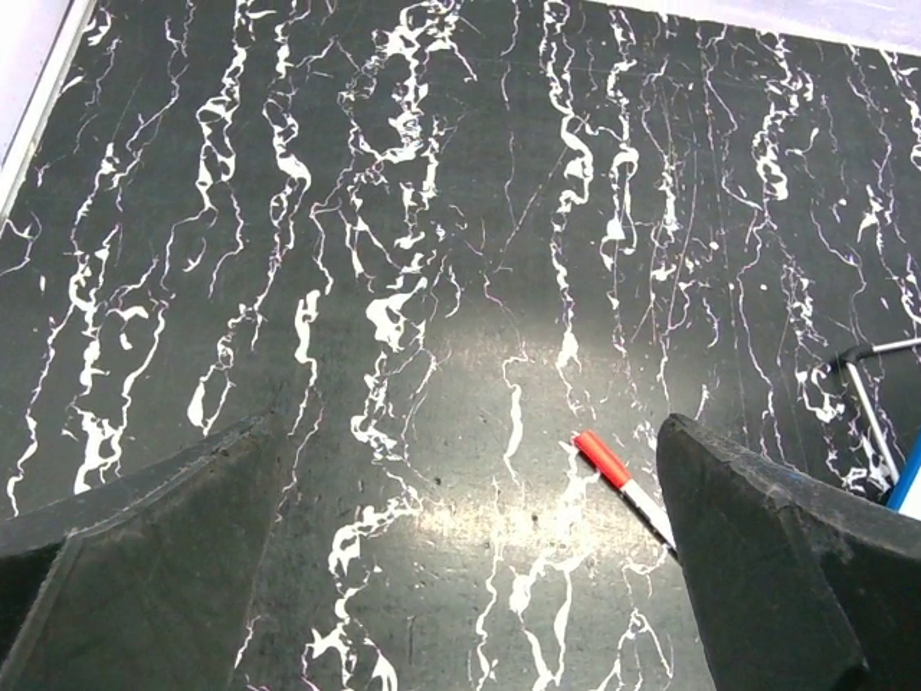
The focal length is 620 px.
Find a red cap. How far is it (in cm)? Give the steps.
Location: (590, 445)
Opposite edges: (580, 433), (625, 483)
Span in the image = sqrt((625 - 580)**2 + (483 - 433)**2) = 67 px
True span ~ 4.2 cm
Distance = focal length * true span / span in the image = 620 * 4.2 / 67 = 38.9 cm
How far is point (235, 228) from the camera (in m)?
0.430
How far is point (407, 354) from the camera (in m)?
0.411
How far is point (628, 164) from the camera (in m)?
0.501
